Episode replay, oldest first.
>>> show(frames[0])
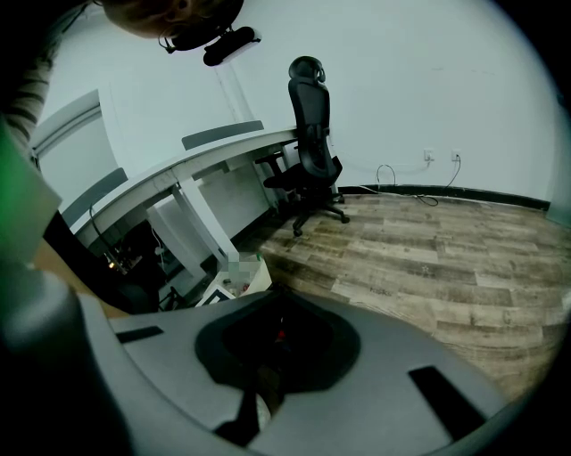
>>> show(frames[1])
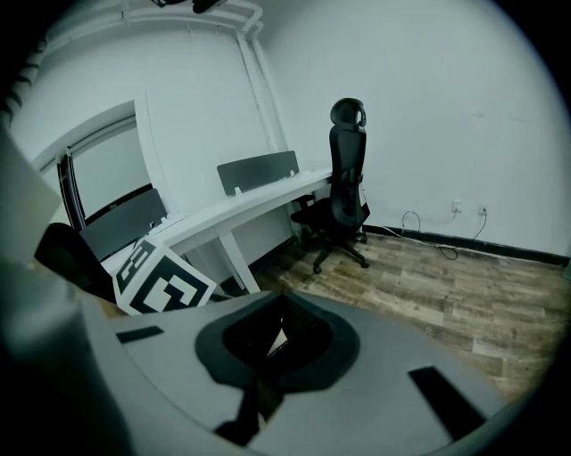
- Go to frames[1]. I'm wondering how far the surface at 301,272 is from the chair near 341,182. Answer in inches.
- 31.1 inches
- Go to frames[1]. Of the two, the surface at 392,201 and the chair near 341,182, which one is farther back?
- the surface at 392,201
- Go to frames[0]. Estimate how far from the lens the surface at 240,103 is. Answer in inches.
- 41.4 inches
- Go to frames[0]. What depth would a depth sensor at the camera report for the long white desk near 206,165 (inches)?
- 16.9 inches
